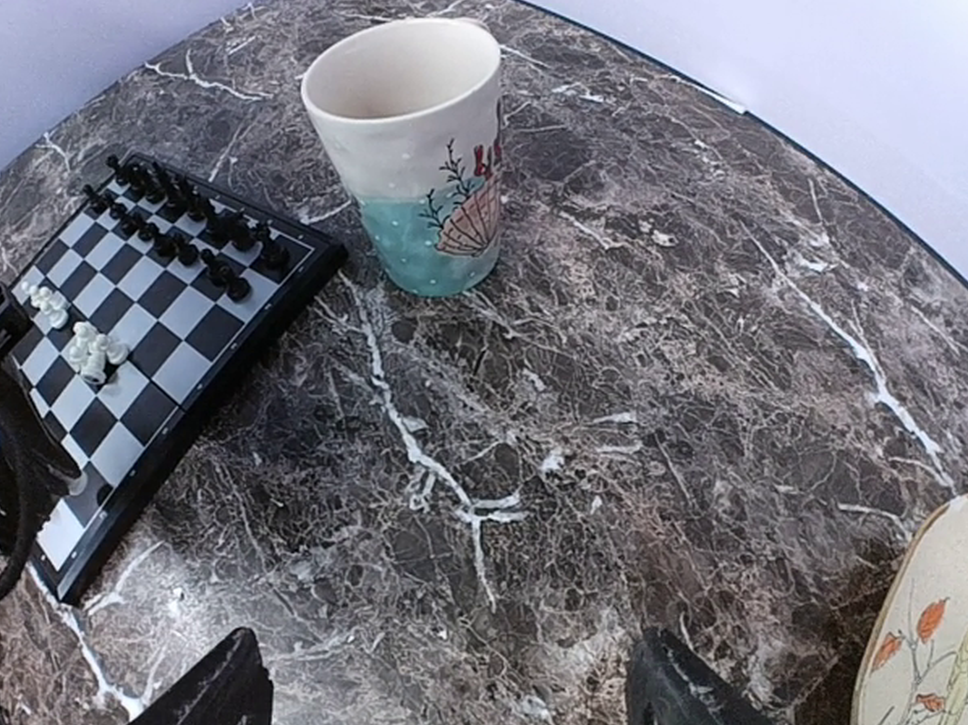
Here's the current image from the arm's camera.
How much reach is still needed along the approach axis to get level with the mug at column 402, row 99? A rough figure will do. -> around 25 centimeters
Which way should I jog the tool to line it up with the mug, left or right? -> left
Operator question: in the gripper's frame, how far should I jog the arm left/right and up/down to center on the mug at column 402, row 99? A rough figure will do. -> 3 centimeters to the left, 11 centimeters up
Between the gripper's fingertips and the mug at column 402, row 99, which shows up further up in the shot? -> the mug at column 402, row 99
